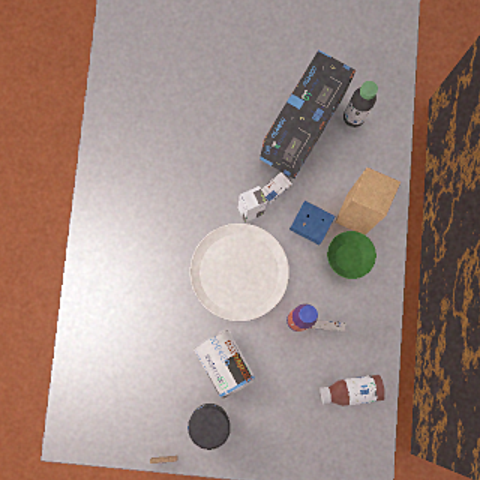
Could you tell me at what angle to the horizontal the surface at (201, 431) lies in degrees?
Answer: About 0°.
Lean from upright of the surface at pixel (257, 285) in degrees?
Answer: About 90°.
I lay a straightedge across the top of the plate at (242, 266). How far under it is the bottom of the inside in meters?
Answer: About 0.013 m.
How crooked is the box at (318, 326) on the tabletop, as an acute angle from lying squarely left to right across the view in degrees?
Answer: About 5°.
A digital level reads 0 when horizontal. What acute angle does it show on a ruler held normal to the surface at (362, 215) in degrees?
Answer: About 0°.
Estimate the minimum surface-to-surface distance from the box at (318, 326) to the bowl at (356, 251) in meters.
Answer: About 0.083 m.
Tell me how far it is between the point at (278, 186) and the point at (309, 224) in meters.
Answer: About 0.097 m.
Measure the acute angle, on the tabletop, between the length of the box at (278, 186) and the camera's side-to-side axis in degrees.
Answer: About 43°.
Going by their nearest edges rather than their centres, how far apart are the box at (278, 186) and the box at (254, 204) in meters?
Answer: About 0.011 m.
